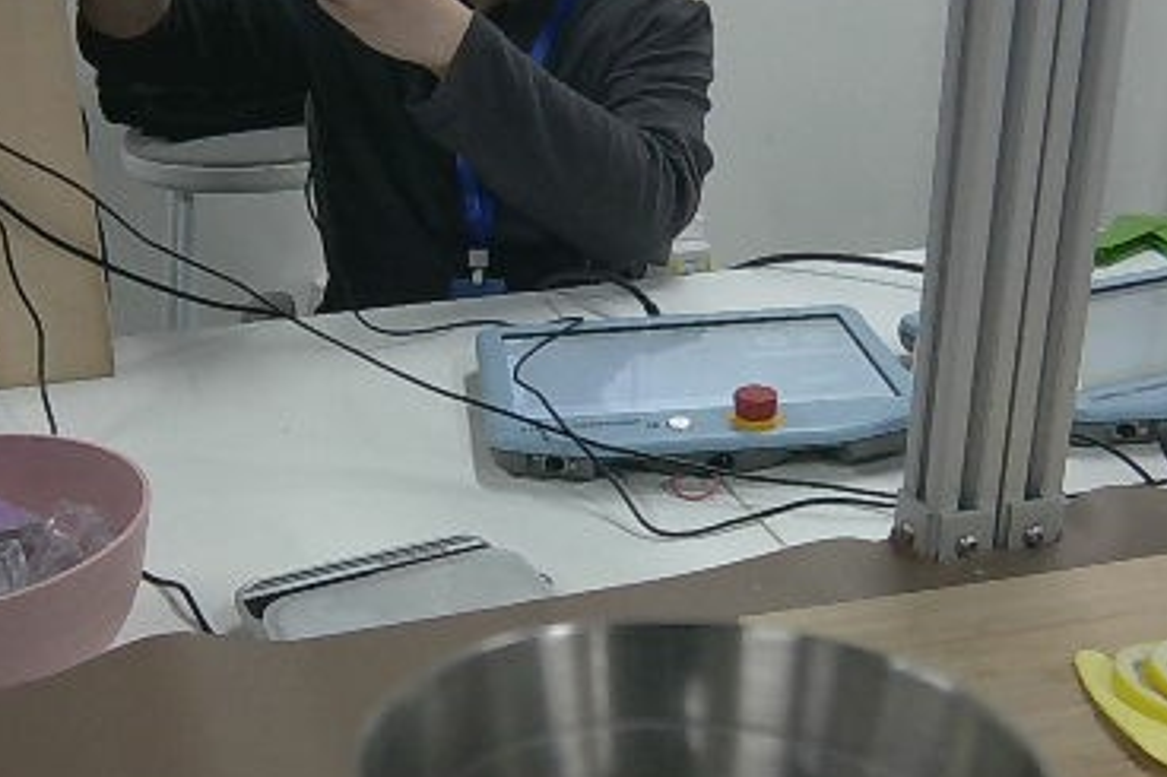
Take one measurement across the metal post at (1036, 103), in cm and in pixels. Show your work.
Real size ≈ 6.7 cm
Edges: (944, 95), (1111, 111)
Size in the image = √((1111 - 944)² + (111 - 95)²) = 168 px
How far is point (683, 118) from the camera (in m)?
1.291
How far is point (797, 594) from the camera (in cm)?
60.1
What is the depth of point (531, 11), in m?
1.355
